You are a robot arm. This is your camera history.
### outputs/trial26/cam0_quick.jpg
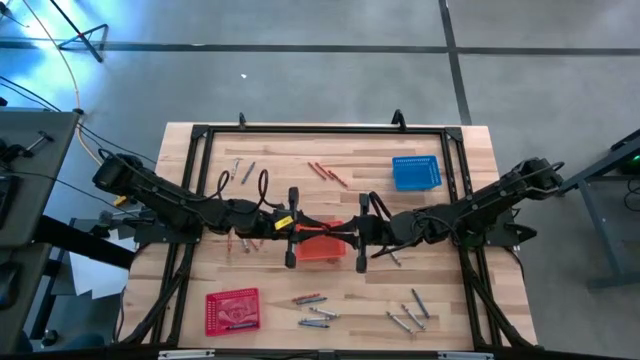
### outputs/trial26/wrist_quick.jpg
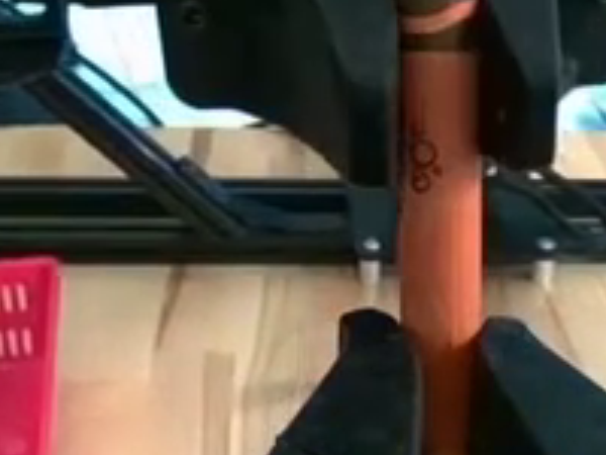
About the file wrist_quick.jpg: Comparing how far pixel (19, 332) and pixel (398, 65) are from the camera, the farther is pixel (19, 332).
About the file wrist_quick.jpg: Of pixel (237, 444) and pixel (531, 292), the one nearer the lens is pixel (237, 444).
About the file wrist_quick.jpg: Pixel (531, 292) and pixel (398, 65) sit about twenty inches from each other.
